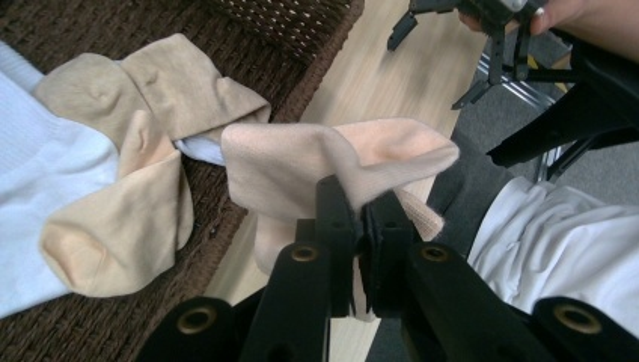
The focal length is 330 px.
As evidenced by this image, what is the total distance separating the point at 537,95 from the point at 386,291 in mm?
1527

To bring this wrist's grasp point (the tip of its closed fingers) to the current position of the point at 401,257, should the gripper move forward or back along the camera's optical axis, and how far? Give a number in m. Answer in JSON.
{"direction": "back", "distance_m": 0.034}

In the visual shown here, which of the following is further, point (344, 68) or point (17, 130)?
point (344, 68)

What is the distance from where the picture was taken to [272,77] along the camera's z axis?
318 mm

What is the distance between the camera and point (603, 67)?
1.233ft

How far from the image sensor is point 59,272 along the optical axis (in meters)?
0.220

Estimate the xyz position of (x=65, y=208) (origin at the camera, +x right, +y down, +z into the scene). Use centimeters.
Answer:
(-17.4, 1.9, 22.2)

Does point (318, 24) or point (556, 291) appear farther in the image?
point (556, 291)

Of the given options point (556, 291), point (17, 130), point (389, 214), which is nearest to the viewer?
point (389, 214)

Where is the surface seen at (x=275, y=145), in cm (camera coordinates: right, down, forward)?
(-1.6, -1.3, 12.1)

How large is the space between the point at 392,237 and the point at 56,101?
27.0 centimetres

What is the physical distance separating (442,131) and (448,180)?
89 mm

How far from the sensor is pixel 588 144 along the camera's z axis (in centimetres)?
111.4

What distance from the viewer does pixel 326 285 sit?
61 millimetres

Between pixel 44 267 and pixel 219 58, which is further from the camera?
pixel 219 58

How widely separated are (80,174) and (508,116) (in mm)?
1356

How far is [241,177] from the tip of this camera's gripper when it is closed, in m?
0.048

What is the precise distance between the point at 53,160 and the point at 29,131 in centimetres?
2.4

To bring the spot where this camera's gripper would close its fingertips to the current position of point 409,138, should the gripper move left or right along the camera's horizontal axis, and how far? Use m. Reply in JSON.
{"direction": "right", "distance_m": 0.027}

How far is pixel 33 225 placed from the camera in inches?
9.24

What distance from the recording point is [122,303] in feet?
0.818

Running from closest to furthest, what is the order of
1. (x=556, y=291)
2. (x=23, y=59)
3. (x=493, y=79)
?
(x=23, y=59) → (x=493, y=79) → (x=556, y=291)

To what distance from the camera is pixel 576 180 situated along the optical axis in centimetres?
121.8

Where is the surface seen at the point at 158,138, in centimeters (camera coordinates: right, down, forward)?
(-12.5, -3.4, 25.3)

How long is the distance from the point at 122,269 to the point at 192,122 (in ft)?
0.402

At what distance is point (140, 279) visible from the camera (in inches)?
9.22

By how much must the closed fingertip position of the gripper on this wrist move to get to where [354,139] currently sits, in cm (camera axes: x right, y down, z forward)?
(0.5, -2.5, 2.5)
